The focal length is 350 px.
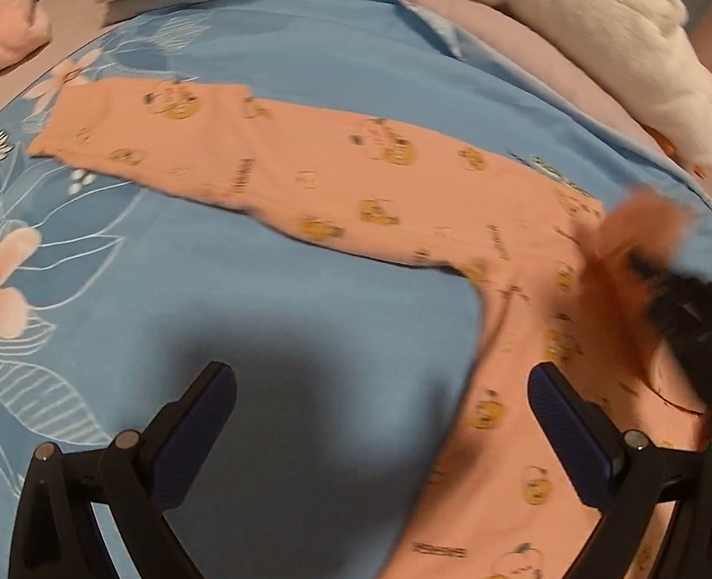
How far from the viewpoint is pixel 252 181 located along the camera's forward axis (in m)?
0.223

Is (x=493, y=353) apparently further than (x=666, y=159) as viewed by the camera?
No

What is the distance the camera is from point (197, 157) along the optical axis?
220 mm

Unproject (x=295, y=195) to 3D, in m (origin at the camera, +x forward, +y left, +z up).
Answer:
(0.227, 0.041, 0.062)

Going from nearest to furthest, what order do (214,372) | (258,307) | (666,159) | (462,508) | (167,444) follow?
(167,444) < (214,372) < (462,508) < (258,307) < (666,159)

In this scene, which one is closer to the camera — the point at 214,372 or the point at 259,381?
the point at 214,372

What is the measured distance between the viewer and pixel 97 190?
0.192 meters

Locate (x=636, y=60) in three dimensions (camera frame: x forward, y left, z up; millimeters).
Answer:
(256, -341, 280)

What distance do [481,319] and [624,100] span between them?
15.55 inches

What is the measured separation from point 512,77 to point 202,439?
455mm

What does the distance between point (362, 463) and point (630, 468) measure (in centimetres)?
14.6

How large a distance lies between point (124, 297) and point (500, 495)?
24.1 centimetres

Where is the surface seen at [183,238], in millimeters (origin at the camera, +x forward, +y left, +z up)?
(200, 109, 30)

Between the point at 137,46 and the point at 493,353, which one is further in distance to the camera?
the point at 137,46

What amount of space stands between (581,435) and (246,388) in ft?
0.511

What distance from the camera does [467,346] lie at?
0.729 ft

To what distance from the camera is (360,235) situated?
22.7 cm

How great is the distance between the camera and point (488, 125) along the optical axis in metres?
0.327

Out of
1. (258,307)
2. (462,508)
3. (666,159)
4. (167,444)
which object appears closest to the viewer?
(167,444)

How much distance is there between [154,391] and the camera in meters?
0.159

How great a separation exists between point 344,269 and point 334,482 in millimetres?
127

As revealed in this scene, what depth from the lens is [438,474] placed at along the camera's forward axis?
17.0cm

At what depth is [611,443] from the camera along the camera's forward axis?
0.060 m
